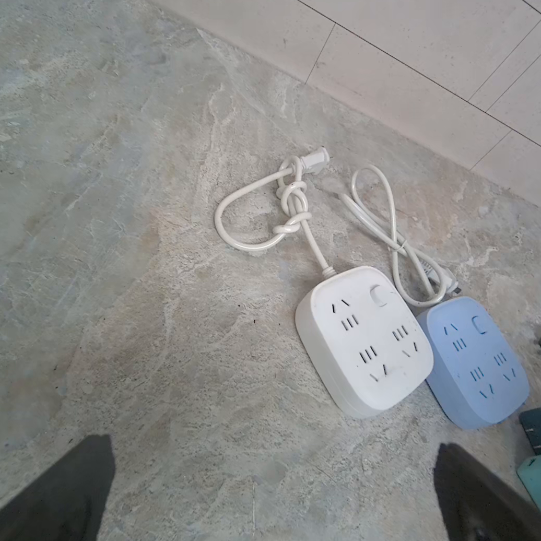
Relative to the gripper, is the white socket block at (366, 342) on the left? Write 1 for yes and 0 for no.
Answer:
0
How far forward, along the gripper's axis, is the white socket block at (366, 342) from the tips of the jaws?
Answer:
about 0.144 meters
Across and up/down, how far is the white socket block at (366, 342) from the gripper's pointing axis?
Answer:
0.071 meters right; 0.087 meters down
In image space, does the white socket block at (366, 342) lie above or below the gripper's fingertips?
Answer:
above
